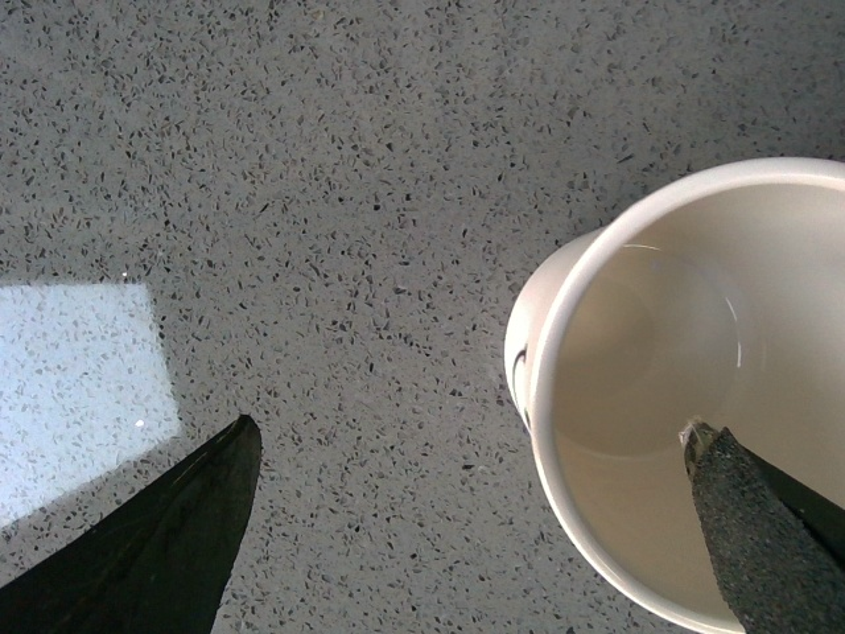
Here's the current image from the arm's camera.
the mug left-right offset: 8.6 centimetres to the right
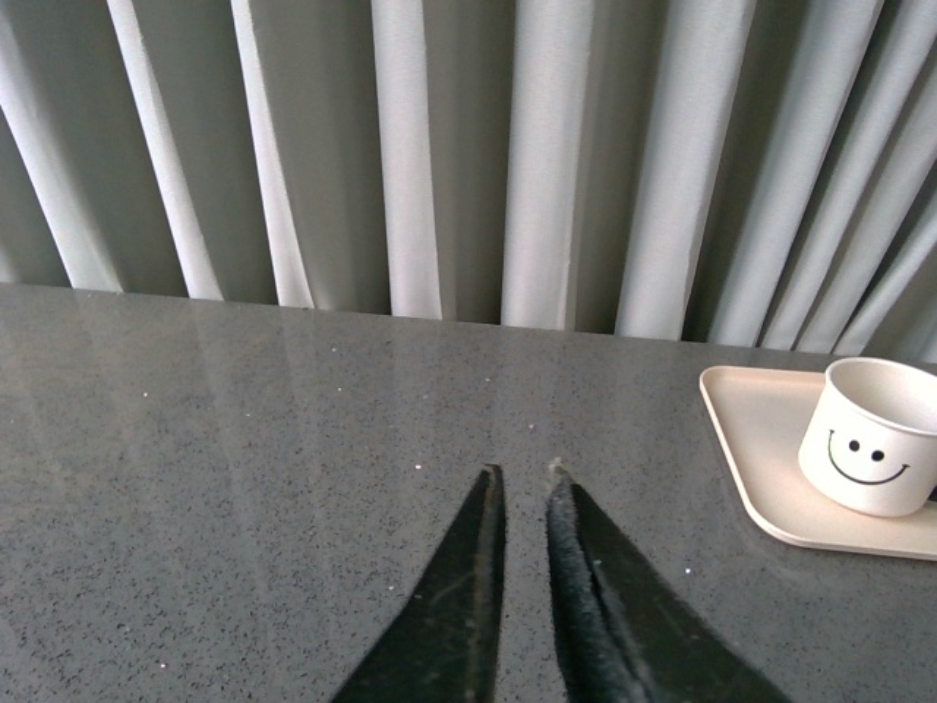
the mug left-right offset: 26.6 centimetres to the right
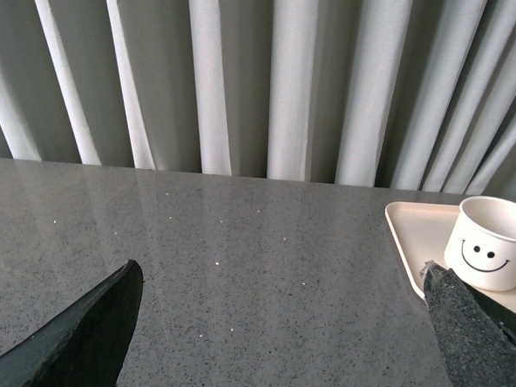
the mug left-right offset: 26.4 centimetres to the right
